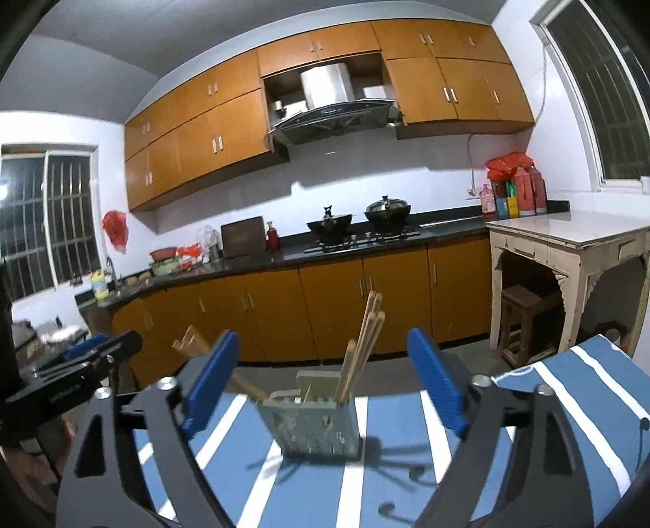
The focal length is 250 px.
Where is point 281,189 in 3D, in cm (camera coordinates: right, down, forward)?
(-35.1, -61.4, 198.2)

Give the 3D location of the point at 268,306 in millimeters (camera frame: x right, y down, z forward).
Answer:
(-357, 272, 1571)

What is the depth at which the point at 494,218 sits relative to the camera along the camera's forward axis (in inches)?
59.46

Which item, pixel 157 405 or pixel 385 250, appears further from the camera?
pixel 385 250

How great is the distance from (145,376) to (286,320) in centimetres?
115.2

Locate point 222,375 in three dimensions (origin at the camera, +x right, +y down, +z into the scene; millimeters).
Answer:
(-47, 52, 102)

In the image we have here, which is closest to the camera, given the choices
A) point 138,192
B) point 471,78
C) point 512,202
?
point 471,78

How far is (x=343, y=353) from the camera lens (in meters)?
1.573

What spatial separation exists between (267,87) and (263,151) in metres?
0.593

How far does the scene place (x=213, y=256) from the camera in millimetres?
2103

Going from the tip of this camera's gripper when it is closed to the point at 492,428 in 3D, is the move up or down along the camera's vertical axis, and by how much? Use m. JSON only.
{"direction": "down", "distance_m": 0.018}

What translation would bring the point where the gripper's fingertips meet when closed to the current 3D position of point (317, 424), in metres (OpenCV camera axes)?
(-0.010, 0.172, 0.149)

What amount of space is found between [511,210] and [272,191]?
192.2 cm

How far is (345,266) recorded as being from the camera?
4.711 feet

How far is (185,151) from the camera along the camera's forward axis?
166.8cm

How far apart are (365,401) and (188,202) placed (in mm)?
2400

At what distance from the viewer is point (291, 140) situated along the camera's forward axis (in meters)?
1.756

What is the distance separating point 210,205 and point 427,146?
77.39 inches

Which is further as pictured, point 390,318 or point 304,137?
point 304,137

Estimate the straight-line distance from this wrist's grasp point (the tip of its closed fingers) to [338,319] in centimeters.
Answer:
142.3

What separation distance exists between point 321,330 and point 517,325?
1.343 meters

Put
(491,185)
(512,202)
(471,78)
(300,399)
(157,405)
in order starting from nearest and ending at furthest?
(157,405) → (300,399) → (471,78) → (512,202) → (491,185)

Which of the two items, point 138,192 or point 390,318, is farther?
point 138,192

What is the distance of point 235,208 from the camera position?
2084mm

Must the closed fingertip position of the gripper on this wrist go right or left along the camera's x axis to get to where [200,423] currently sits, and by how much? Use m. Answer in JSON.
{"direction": "left", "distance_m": 0.048}

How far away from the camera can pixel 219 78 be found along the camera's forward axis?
1.488m

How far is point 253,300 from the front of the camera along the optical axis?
1580 mm
